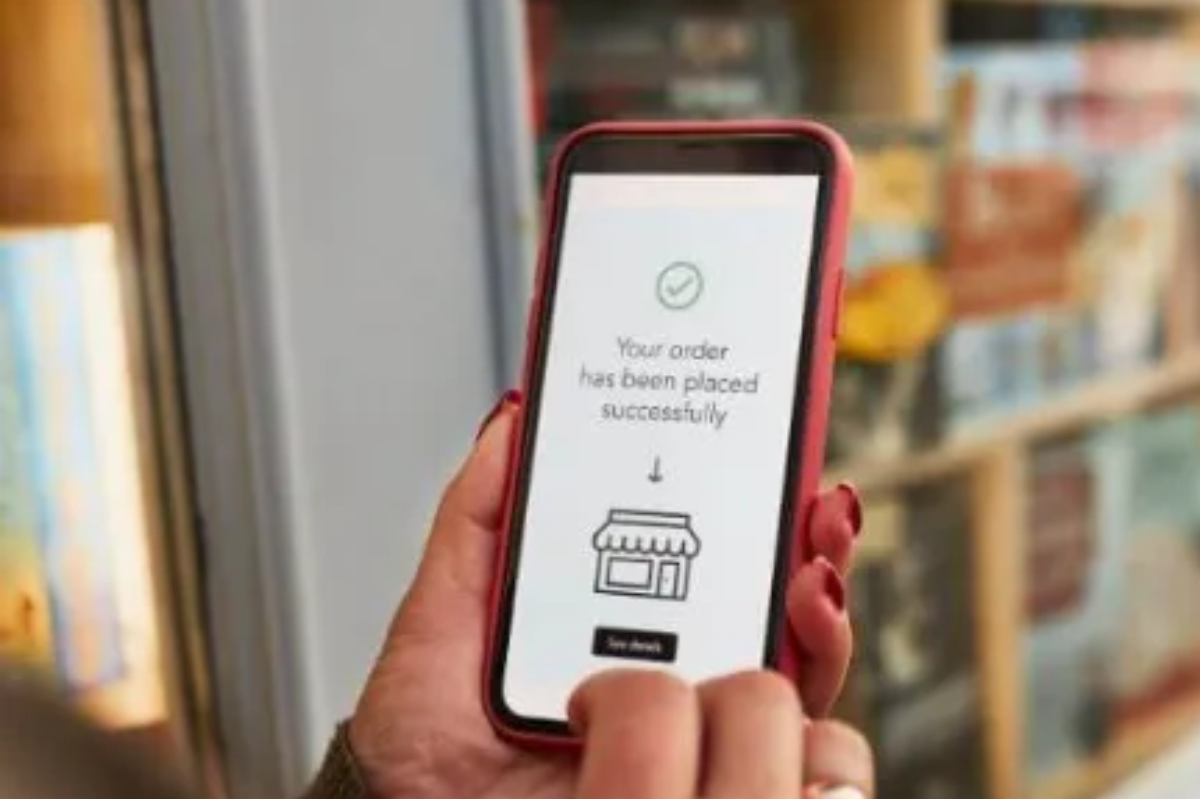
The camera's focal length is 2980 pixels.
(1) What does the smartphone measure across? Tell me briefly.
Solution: 71 mm wide.
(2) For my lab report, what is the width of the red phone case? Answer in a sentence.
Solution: It's about 73 mm across.
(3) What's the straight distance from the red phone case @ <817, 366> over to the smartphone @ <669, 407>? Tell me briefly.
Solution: Roughly 37 mm in a straight line.
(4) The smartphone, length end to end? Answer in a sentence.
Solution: I'd guess 147 mm.
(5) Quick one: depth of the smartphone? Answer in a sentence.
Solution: That's 694 mm.
